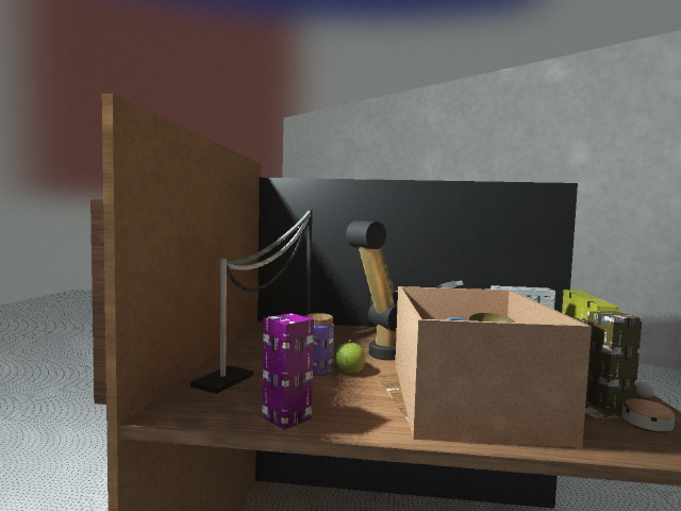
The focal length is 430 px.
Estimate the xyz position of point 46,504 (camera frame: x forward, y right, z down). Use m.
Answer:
(1.539, -1.054, 0.890)

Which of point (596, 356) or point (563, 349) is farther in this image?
point (596, 356)

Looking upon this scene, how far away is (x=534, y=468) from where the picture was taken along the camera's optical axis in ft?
2.388

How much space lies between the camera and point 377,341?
1258 millimetres

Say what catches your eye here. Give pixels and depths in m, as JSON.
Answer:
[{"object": "can", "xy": [648, 415], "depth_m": 0.828}, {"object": "box", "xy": [613, 359], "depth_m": 0.905}, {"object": "jar", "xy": [322, 343], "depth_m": 1.075}]

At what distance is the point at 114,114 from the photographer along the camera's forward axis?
0.753m

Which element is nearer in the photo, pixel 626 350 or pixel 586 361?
pixel 586 361

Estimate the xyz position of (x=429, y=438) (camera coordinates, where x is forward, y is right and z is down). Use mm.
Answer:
(778, 161, 330)

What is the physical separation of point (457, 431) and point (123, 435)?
61.6 cm

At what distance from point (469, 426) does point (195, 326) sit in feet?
2.316

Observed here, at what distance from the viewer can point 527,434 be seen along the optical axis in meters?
0.769

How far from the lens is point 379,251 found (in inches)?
46.58

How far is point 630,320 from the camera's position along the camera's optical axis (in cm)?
90.7

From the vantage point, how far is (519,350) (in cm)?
75.8

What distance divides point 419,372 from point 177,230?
0.627 metres

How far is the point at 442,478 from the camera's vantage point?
1630 millimetres

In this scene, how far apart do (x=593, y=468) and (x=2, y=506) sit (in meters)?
1.884

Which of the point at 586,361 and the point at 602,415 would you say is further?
the point at 602,415
